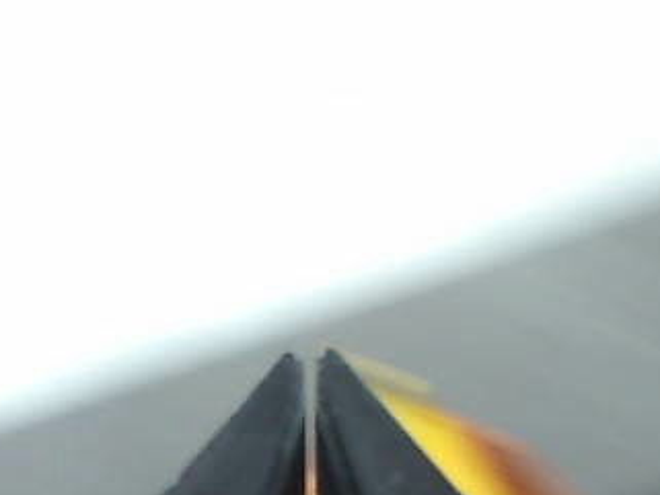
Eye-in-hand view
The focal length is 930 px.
Could you figure out which of the surface at <496, 422> and the surface at <408, 222> is farther away? Reply in plain English.
The surface at <408, 222> is the more distant one.

distance the surface at <496, 422> and the surface at <346, 91>
Round it. Reply in plain English.
Roughly 30 centimeters in a straight line.

If you measured straight from the surface at <231, 210> to the surface at <149, 333> with a ruler, what would you get? Round it. Reply in plain English.
They're about 13 centimeters apart.

So how far away from us is the surface at <346, 91> in this picture? Round it. Reply in plain English.
Roughly 78 centimeters.

From where this photo was taken, how far away is the surface at <231, 210>? Round it. Reply in plain English.
Looks like 79 centimeters.

Where along the depth axis is the surface at <605, 142>, counting from the camera? Round it. Reply in plain English.
Roughly 90 centimeters.

camera to the surface at <70, 352> distance pls
Round it. Reply in plain English.
The depth is 78 centimeters.

